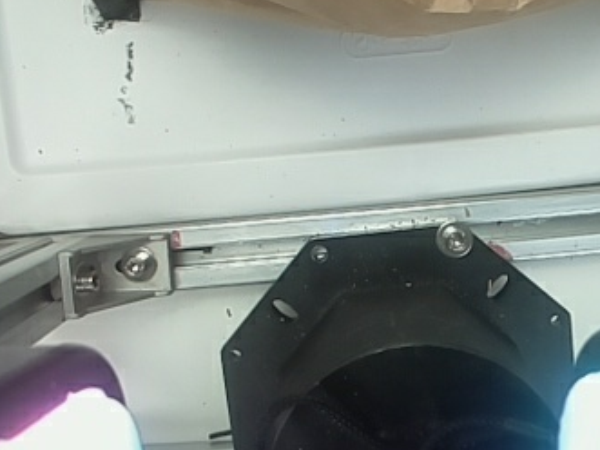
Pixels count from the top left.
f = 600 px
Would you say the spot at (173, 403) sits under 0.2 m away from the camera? No
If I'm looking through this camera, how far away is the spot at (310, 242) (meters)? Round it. Approximately 0.28 m.
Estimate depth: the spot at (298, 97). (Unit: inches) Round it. About 11 in.
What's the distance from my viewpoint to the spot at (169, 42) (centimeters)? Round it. The camera is 27 cm from the spot at (169, 42).
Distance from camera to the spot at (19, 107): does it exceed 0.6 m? No
